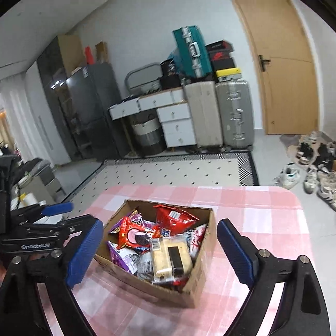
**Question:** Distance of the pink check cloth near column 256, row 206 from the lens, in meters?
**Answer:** 0.411 m

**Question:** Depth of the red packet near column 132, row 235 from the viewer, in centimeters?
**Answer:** 30.4 cm

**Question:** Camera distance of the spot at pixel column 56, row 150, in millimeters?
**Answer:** 3097 mm

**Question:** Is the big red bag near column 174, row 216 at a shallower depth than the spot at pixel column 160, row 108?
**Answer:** Yes

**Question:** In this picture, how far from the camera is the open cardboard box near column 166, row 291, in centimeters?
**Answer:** 18.2 cm

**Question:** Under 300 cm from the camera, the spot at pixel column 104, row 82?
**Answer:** Yes

